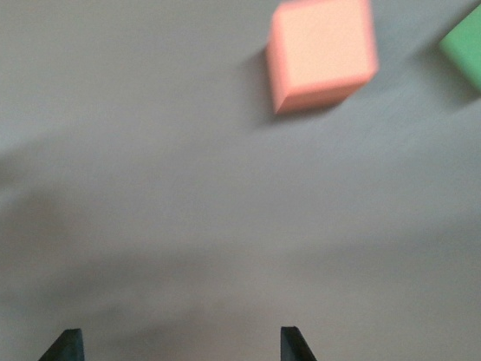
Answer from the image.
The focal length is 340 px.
Which way should you move, and how far in each direction, so you point directly at the orange block at (322, 51)?
1: 3.6 inches to the left, then 6.2 inches down
2: 3.6 inches to the right, then 6.2 inches down
3: 3.6 inches to the left, then 6.2 inches up
4: 3.6 inches to the right, then 6.2 inches up
4

How far does the hand need to go straight ahead to be even with the orange block at (322, 51)?
1: 1.5 inches
2: 0.8 inches
3: 3.1 inches
3

